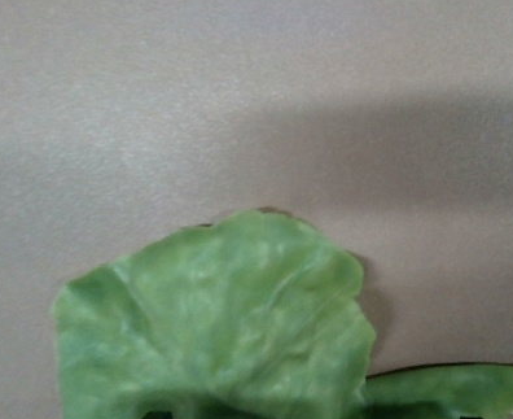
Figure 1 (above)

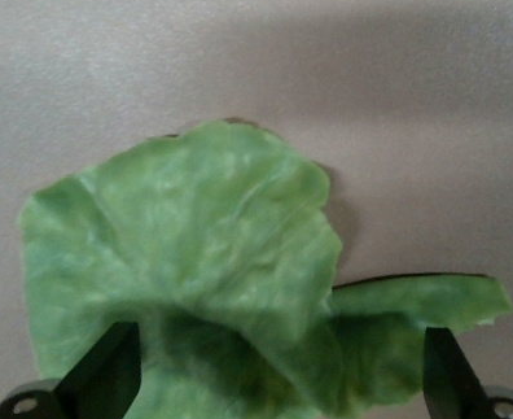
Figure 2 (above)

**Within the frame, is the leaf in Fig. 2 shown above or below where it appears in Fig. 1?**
above

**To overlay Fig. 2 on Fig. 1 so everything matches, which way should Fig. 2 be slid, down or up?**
down

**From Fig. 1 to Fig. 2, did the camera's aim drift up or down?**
down

